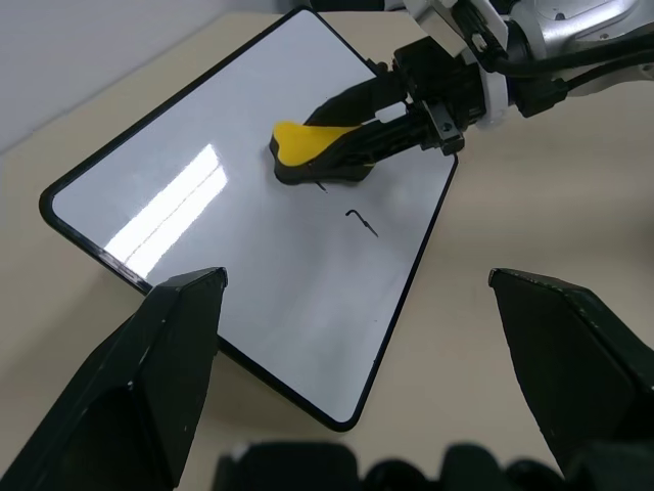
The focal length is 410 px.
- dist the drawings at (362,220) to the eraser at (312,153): 6.9 cm.
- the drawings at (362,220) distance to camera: 30.3 cm.
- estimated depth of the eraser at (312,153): 26.0 cm.
